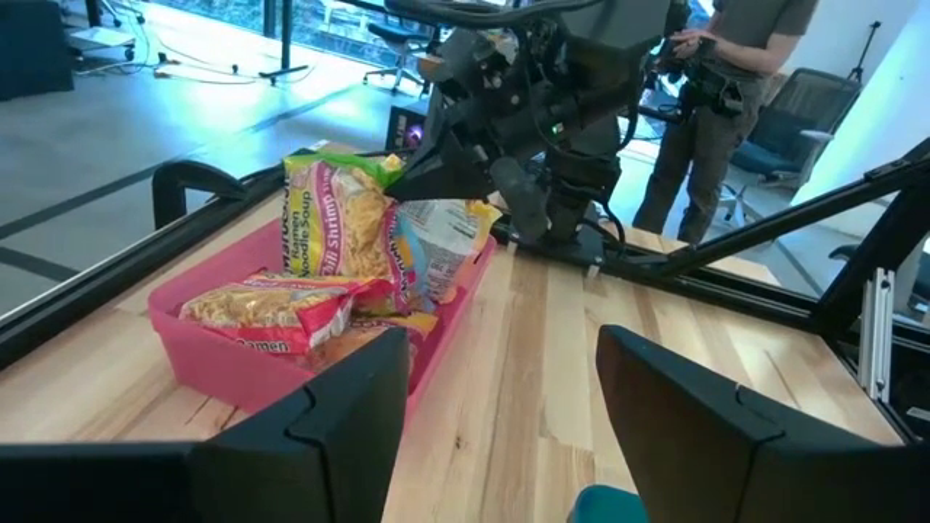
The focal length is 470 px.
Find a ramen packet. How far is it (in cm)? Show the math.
Pixel: (350, 238)
Endpoints: (282, 233), (413, 233)
Size in pixels = 413 − 282 = 131 px
Physical size ≈ 10.3 cm
Distance = focal length × physical size / size in pixels = 470 × 10.3 / 131 = 37.0 cm
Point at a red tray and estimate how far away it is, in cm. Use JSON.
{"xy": [234, 372], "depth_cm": 29.7}
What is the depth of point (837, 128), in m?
3.533
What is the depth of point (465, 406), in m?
0.370
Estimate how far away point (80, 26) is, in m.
3.476
